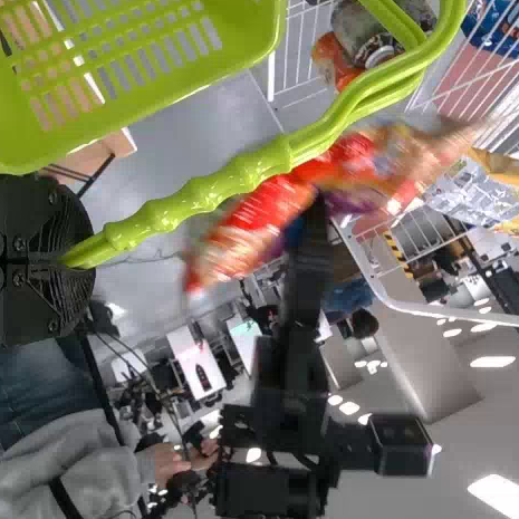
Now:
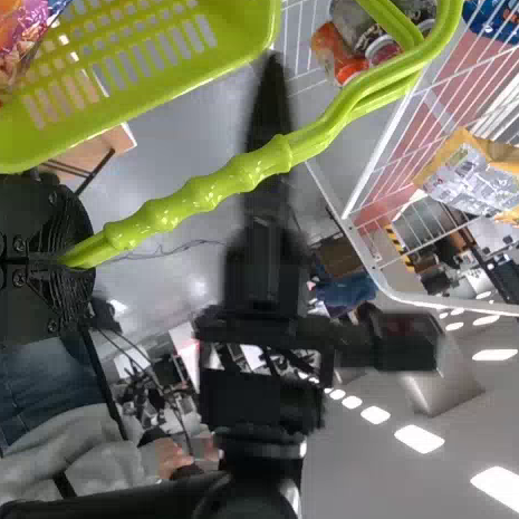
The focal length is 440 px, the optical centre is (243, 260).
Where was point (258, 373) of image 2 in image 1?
moved
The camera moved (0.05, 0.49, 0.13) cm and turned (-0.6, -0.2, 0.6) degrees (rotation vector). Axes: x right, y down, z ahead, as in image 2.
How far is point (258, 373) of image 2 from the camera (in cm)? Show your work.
Match in image 1: it moved, so can't triangulate
Depth: about 30.6 cm
